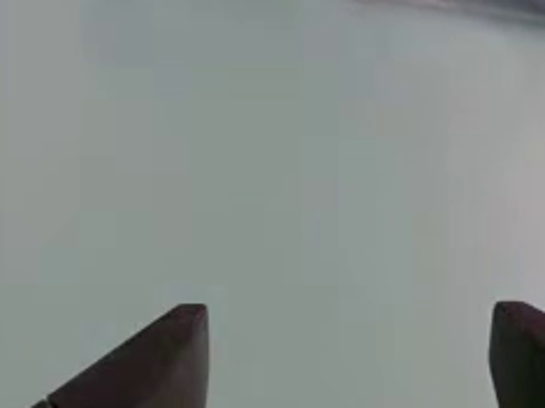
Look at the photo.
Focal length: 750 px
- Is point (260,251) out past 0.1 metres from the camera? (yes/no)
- Yes
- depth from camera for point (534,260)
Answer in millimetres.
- About 325 millimetres
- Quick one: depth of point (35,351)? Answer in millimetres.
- About 258 millimetres
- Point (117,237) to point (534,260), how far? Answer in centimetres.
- About 17.7 centimetres
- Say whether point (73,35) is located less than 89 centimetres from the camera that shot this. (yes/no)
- Yes
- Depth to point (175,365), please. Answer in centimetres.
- About 8.4 centimetres
